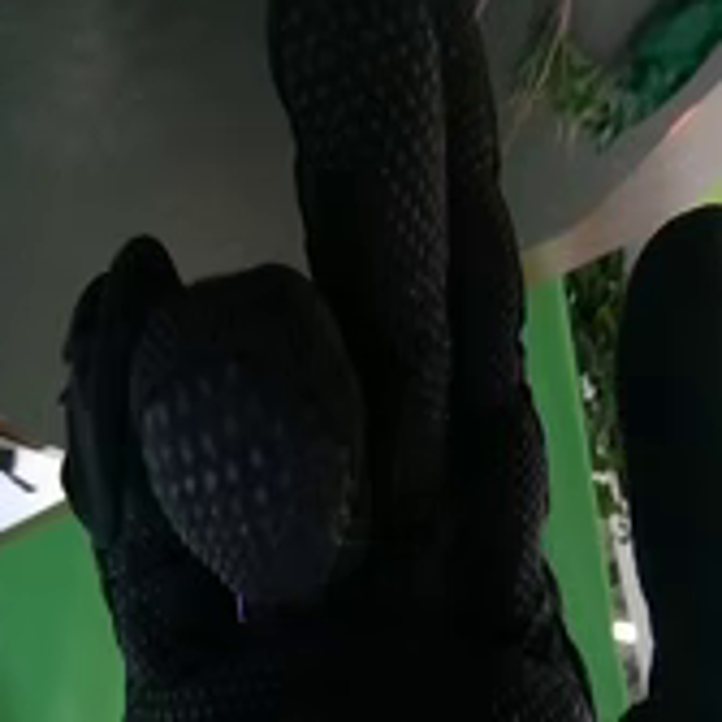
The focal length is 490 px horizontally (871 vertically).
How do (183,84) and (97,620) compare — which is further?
(97,620)

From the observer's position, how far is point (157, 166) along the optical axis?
0.15 metres

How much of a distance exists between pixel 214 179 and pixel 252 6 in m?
0.05

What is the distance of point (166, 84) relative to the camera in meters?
0.13

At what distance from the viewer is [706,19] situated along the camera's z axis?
0.640 feet

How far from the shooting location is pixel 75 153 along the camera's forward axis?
0.439ft

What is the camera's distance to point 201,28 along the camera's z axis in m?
0.12

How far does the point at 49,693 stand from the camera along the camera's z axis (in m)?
1.08

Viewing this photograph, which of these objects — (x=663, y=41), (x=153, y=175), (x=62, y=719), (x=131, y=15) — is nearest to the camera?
(x=131, y=15)

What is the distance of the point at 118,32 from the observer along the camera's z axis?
11.2cm

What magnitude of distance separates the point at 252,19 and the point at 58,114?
5.1 centimetres

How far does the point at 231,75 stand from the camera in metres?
0.14

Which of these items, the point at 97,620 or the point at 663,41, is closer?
the point at 663,41

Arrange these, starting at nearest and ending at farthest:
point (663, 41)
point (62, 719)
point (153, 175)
point (153, 175), point (663, 41), point (62, 719)

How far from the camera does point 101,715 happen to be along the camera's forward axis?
1.10 meters

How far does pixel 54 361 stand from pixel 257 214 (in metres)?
0.10

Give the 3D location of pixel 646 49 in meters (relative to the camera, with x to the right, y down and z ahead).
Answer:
(0.121, -0.074, 0.208)

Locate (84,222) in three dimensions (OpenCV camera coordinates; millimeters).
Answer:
(-89, -25, 156)

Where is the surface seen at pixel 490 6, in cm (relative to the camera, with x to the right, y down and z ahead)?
(4.1, -6.4, 15.7)

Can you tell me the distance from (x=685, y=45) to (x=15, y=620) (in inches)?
52.63

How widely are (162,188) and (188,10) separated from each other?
2.01 inches

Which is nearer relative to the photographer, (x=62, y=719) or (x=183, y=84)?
(x=183, y=84)
